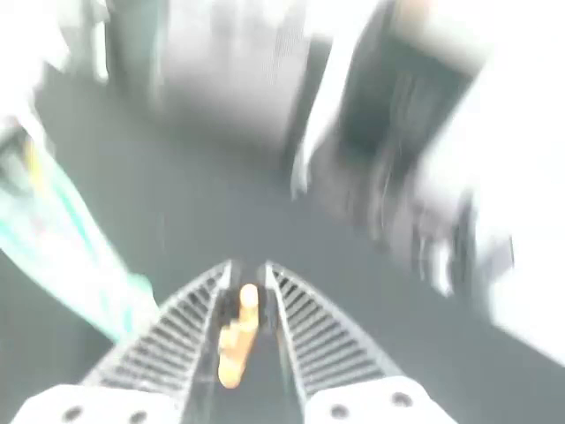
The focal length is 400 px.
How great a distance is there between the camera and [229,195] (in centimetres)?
49.2

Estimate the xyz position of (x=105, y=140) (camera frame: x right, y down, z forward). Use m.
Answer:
(-0.211, -0.081, 0.495)

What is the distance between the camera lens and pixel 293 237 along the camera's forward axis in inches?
18.87

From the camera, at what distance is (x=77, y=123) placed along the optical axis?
499 millimetres

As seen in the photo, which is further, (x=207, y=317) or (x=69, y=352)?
(x=69, y=352)

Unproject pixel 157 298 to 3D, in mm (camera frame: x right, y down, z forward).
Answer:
(-115, 89, 386)

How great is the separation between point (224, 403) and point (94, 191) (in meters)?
0.26

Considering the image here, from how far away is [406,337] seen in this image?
43.4 centimetres

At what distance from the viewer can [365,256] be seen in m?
0.49

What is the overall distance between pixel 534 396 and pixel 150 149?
521 millimetres

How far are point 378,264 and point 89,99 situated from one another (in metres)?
0.43

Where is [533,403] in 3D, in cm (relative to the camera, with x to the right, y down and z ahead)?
(27.2, 20.9, 42.4)

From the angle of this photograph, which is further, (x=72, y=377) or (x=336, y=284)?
(x=336, y=284)

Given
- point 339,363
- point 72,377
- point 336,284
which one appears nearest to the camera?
point 339,363

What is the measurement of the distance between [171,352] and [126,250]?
0.35 m

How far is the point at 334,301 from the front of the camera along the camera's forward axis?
439mm

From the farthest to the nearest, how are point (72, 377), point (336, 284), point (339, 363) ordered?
point (336, 284) → point (72, 377) → point (339, 363)

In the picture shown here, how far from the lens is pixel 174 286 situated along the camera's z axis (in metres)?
0.40

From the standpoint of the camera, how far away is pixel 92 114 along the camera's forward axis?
0.51 meters

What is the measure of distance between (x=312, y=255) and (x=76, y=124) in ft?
1.09

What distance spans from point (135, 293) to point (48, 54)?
40.3 cm

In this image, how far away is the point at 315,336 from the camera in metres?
0.10
